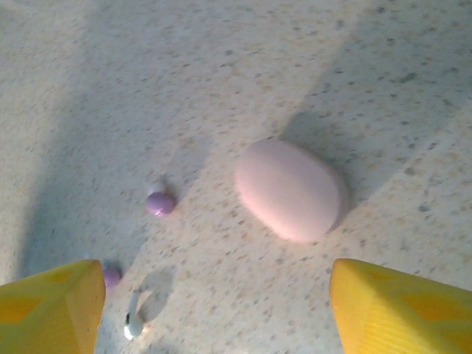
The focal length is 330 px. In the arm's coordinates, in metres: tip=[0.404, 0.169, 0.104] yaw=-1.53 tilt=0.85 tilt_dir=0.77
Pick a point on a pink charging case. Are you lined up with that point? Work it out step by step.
Pink charging case: at (291, 188)
Going straight down, the gripper lands at: (331, 240)
Gap right in the image ≈ -0.010 m
Gap up in the image ≈ 0.027 m
Image right, in the arm's axes = (cos(yaw), sin(yaw)) = (cos(-1.53), sin(-1.53)) = (0.041, -0.999)
Image up, in the arm's axes = (-sin(yaw), cos(yaw)) = (0.999, 0.041)
Move = gap right × image right + gap up × image up = -0.010 × (0.041, -0.999) + 0.027 × (0.999, 0.041) = (0.027, 0.011) m
Target = tip + move = (0.404, 0.169) + (0.027, 0.011) = (0.431, 0.180) m
Length of the move = √(0.027² + 0.011²) = 0.029 m
Lined up (within 0.02 m)? 0.029 ≥ 0.02, so no
